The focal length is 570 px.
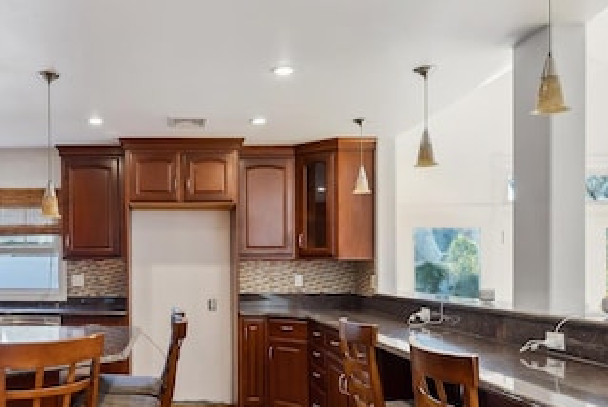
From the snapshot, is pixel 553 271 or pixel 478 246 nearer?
pixel 553 271

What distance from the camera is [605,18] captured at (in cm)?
421

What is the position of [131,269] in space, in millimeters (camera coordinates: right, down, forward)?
(-1460, 560, 4642)

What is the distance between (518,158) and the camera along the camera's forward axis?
9.72 ft

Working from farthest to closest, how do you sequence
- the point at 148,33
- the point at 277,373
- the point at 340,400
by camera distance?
1. the point at 277,373
2. the point at 340,400
3. the point at 148,33

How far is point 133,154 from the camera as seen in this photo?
4.52 m

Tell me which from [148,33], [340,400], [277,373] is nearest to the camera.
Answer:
[148,33]

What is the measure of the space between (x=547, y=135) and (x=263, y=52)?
4.42ft

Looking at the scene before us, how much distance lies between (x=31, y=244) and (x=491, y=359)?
4.13 m

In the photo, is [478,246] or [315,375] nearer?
[315,375]

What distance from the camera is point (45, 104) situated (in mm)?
3563

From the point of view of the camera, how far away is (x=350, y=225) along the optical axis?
4.82 m

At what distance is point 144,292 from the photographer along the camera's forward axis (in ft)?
16.0

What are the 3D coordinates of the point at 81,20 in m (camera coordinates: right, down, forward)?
(-0.94, -0.77, 2.37)

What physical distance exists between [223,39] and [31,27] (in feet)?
2.78

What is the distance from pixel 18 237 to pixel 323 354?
2977 millimetres

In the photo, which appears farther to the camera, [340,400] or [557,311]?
[340,400]

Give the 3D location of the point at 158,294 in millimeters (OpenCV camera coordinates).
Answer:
(-1294, 809, 4885)

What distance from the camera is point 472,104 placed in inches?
212

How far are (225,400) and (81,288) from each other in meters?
1.65

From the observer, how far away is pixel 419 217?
528 cm

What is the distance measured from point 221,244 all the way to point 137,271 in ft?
2.57

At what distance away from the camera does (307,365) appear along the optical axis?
4466mm
